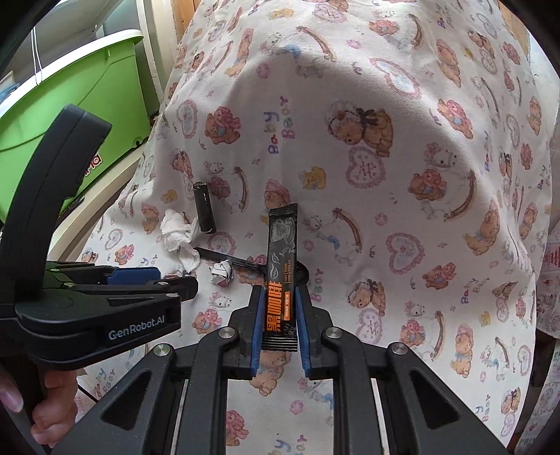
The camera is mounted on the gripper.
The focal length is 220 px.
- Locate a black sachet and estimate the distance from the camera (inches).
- (281, 266), 4.9 inches
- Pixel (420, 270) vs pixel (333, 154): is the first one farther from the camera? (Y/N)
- Y
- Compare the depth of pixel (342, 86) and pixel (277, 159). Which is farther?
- pixel (277, 159)
